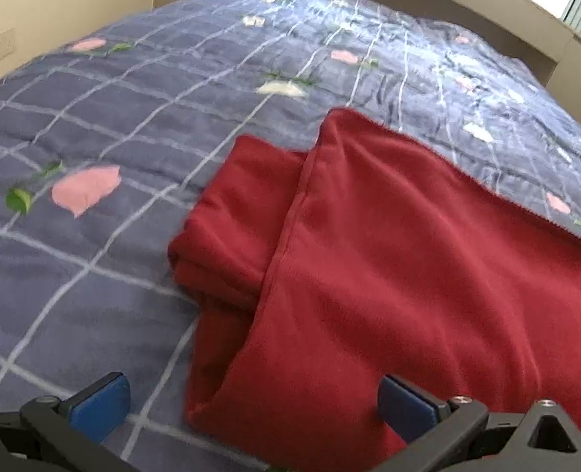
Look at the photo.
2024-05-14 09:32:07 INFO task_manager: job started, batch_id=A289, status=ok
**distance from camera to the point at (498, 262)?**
25.7 cm.

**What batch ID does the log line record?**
The batch ID is A289.

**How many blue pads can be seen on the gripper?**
Two

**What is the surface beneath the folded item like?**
Patterned fabric with pale grid lines

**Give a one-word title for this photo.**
Laundry

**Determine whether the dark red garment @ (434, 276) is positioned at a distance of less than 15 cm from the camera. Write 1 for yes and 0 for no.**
0

